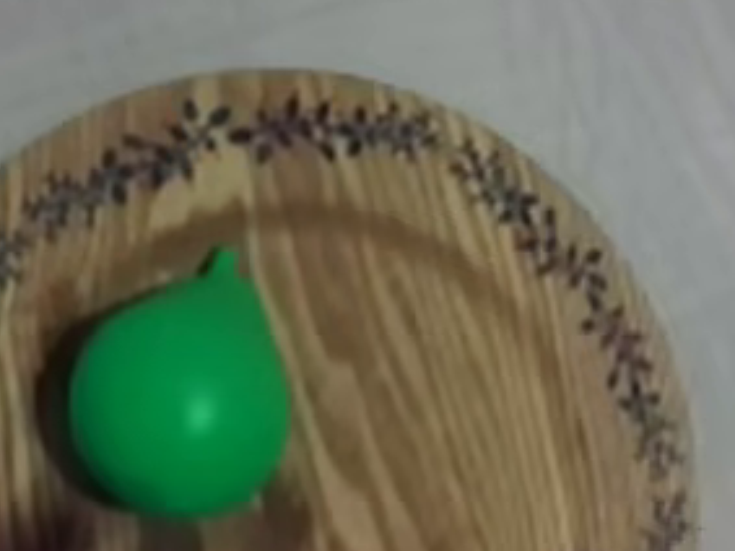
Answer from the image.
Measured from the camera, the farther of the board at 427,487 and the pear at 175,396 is the board.
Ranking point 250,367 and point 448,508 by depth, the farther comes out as point 448,508.
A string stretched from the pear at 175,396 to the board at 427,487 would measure 113 mm.
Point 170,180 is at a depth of 351 mm.
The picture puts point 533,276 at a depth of 390 mm.
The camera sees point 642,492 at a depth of 388 mm.
